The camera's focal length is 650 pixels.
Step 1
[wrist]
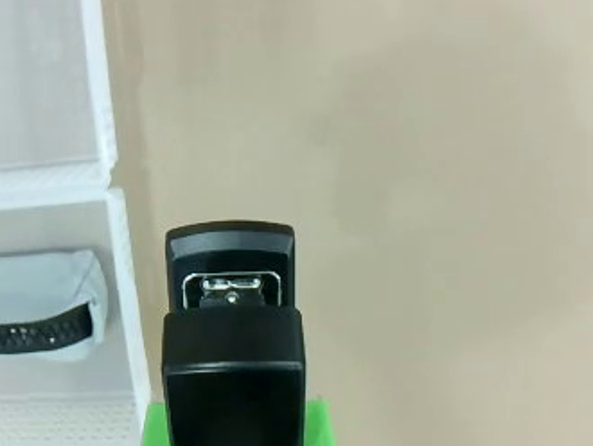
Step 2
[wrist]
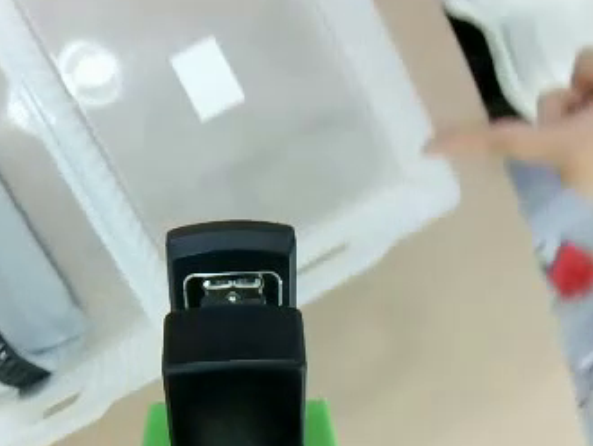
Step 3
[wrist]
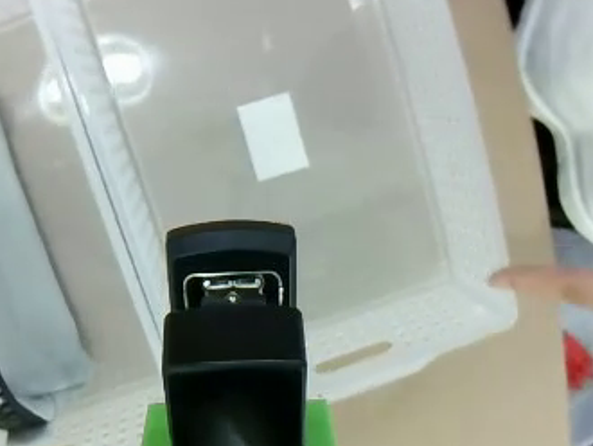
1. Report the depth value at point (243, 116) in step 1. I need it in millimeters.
Depth: 501 mm.
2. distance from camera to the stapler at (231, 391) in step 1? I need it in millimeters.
It's about 110 mm away.
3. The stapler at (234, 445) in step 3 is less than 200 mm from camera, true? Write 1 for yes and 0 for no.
1
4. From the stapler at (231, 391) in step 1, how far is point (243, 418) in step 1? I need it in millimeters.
Straight line: 6 mm.
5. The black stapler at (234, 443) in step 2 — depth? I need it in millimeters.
That's 115 mm.
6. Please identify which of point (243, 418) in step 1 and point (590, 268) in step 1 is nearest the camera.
Closer: point (243, 418) in step 1
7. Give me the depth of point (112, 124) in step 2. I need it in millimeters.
That's 442 mm.
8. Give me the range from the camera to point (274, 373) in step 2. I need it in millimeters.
It's about 111 mm away.
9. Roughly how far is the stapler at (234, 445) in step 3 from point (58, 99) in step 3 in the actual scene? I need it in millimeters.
About 327 mm, straight-line.
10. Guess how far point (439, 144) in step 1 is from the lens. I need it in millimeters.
511 mm.
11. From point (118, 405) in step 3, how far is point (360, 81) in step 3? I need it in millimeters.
268 mm or so.
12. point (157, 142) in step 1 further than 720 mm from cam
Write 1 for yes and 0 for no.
0
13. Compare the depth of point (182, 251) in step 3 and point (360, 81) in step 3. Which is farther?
That would be point (360, 81) in step 3.
